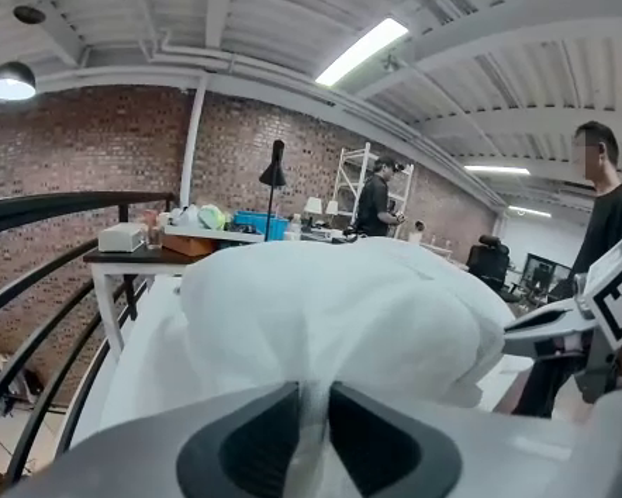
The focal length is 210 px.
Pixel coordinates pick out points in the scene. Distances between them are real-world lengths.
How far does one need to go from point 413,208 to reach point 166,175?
14.054ft

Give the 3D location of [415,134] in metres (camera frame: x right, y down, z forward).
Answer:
(1.724, -1.947, 3.215)

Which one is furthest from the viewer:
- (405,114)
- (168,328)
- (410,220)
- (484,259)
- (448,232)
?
(448,232)

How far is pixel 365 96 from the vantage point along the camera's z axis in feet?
8.47

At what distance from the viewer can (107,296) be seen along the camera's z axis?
25.04 inches

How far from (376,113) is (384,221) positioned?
199.9cm

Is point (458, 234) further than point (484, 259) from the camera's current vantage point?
Yes

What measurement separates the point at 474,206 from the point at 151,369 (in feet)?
22.88

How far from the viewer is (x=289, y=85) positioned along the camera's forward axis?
8.013 feet

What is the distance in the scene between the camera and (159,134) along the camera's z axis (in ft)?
7.36

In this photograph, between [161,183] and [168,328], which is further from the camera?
[161,183]

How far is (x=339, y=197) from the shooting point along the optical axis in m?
3.43

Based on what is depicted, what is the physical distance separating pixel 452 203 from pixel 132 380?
593.7 centimetres

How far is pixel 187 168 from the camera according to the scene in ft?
7.79

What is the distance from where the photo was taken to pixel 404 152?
3734mm

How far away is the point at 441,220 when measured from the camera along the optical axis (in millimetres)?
4627

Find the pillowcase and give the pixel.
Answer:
(329, 318)

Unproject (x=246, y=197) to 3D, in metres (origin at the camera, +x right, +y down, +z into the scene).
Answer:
(-0.875, -0.722, 2.875)
